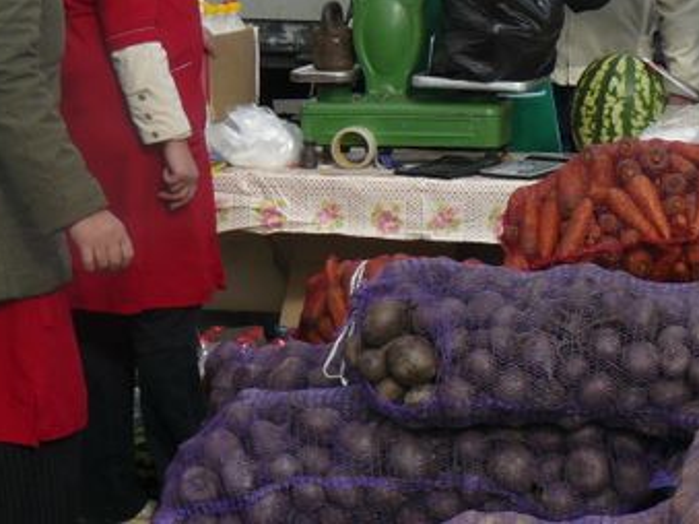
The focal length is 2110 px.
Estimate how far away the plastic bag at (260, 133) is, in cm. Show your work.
Endpoints: (206, 137), (301, 137)
Actual size ≈ 24.7 cm
Size in pixels = 301 − 206 = 95 px
Depth = focal length × actual size ÷ size in pixels = 2110 × 24.7 ÷ 95 = 548.6 cm
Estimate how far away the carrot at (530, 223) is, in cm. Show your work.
Endpoints: (531, 185), (531, 261)
Actual size ≈ 17.3 cm
Size in pixels = 261 − 185 = 76 px
Depth = focal length × actual size ÷ size in pixels = 2110 × 17.3 ÷ 76 = 480.3 cm
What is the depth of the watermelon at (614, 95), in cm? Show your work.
Endpoints: (571, 102), (668, 102)
Actual size ≈ 25.8 cm
Size in pixels = 668 − 571 = 97 px
Depth = focal length × actual size ÷ size in pixels = 2110 × 25.8 ÷ 97 = 561.2 cm
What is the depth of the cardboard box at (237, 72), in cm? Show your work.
Endpoints: (215, 32), (217, 119)
Actual size ≈ 25.1 cm
Size in pixels = √((217 − 215)² + (119 − 32)²) = 87 px
Depth = focal length × actual size ÷ size in pixels = 2110 × 25.1 ÷ 87 = 608.7 cm
